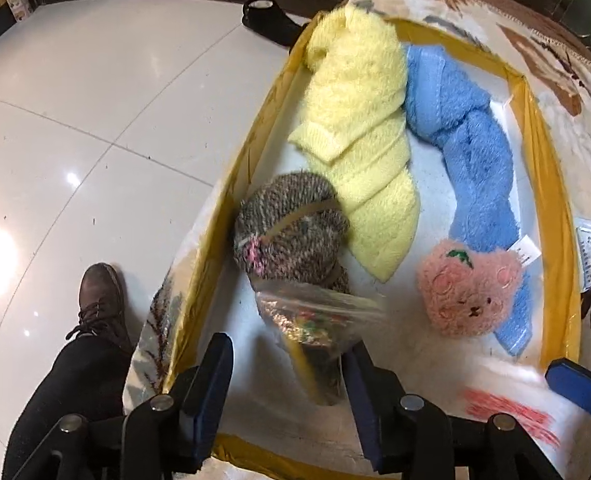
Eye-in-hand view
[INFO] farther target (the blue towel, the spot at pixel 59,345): The spot at pixel 59,345
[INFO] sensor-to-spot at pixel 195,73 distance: 80.9 cm
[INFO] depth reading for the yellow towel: 16.2 cm
